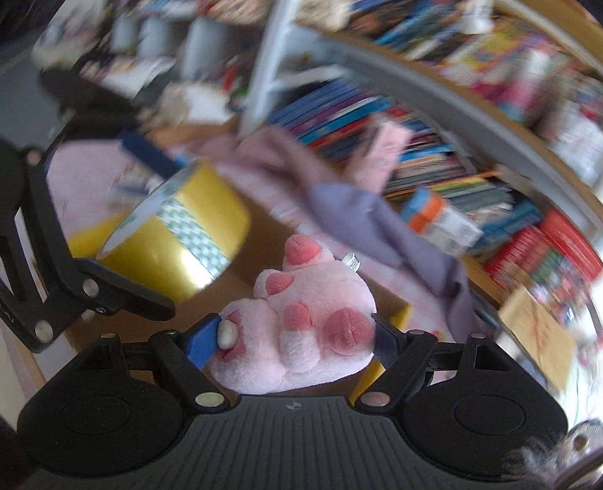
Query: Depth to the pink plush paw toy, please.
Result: about 4.7 inches
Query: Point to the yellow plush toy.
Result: not found
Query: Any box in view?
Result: yes
